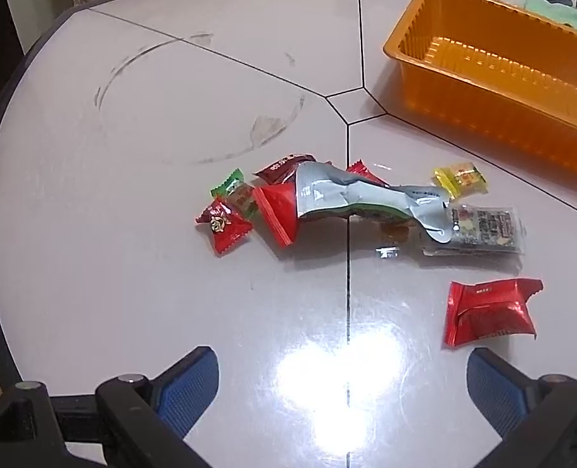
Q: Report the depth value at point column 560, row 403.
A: 77mm.
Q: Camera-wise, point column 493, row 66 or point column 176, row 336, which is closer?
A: It looks like point column 176, row 336 is nearer.
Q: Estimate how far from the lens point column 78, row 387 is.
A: Roughly 282mm.
